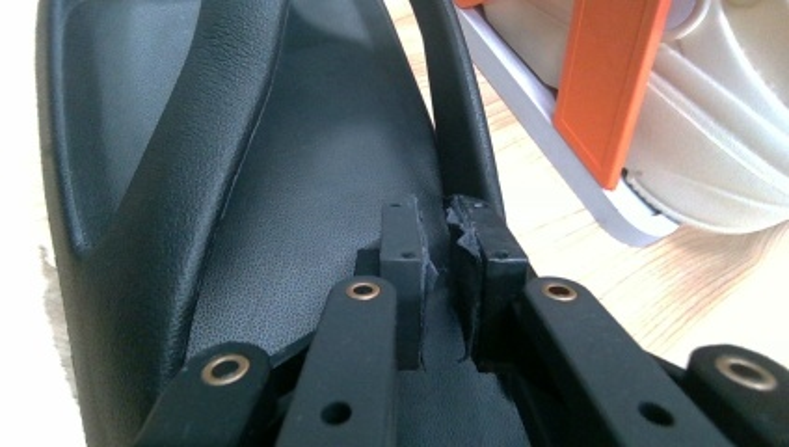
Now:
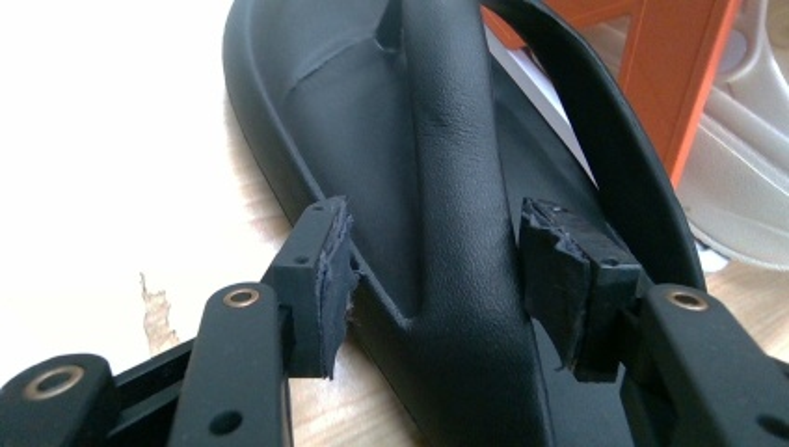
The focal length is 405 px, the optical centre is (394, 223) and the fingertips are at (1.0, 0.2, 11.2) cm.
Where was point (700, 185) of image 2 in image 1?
[651, 148]
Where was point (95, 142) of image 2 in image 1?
out of view
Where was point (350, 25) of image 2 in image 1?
out of view
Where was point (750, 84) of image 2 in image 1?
[699, 41]
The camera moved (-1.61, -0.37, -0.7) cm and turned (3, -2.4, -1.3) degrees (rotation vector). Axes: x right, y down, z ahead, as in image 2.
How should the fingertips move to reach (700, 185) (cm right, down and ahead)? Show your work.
Match in image 1: (651, 148)
Lens distortion: small, but the shift is too small to rely on once the turn is undone
Depth by eye ≈ 16.7 cm
Right of the camera ≈ 12.8 cm
Down from the camera ≈ -1.6 cm
From the fingertips = (right, down, depth) - fingertips = (12.8, -1.6, 16.7) - (1.0, 0.2, 11.2) = (11.8, -1.8, 5.5) cm
Would the fingertips close on that exact spot? no
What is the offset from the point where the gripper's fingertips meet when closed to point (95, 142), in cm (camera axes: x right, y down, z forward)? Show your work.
Match in image 1: out of view, so can't triangulate
Depth by eye ≈ 13.2 cm
Right of the camera = (x - centre x) × depth / focal length = (95 - 394) × 13.2 / 405 = -9.7 cm
Down from the camera = (y - centre y) × depth / focal length = (142 - 223) × 13.2 / 405 = -2.6 cm
From the fingertips = (right, down, depth) - fingertips = (-9.7, -2.6, 13.2) - (1.0, 0.2, 11.2) = (-10.7, -2.8, 2.0) cm
Would the fingertips close on that exact spot? no
